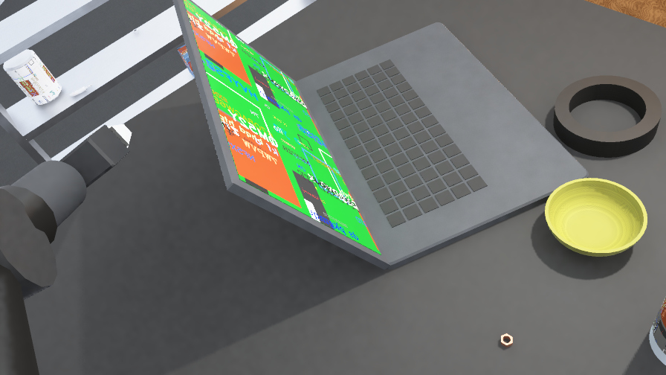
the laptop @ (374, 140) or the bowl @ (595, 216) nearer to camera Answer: The bowl.
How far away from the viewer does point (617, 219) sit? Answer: 52.3 cm.
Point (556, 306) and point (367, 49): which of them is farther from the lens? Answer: Point (367, 49).
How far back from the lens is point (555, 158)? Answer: 57.9 cm.
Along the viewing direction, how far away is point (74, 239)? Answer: 69.0 cm.
